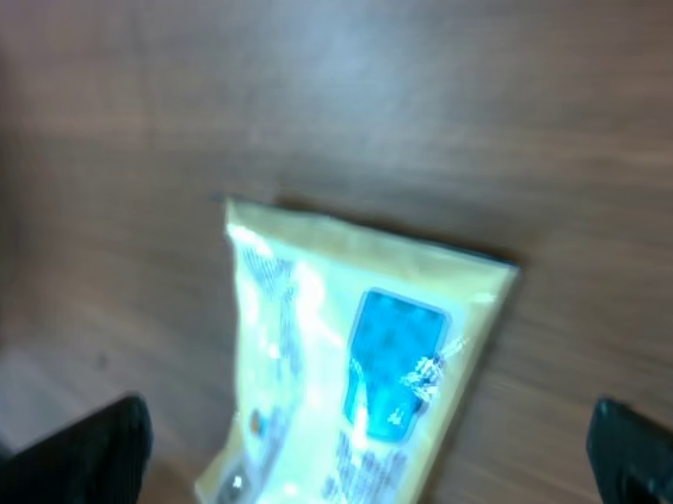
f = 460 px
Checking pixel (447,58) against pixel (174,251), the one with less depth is pixel (447,58).
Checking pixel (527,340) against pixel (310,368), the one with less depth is pixel (527,340).
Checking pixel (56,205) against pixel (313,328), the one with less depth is pixel (313,328).
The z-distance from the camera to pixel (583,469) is 16.6cm.
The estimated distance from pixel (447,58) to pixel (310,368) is 13.9cm.
